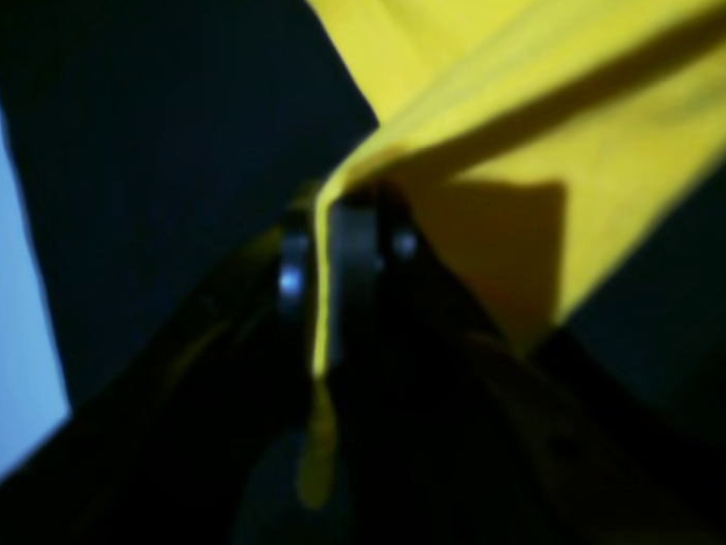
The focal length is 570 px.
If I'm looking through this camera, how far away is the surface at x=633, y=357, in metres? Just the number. 0.17
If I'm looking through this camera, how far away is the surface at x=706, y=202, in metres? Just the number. 0.15
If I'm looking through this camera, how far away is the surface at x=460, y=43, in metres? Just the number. 0.19
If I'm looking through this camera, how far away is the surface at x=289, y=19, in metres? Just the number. 0.22
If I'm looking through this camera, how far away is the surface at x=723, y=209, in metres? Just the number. 0.15
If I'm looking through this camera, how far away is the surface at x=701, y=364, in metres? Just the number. 0.16
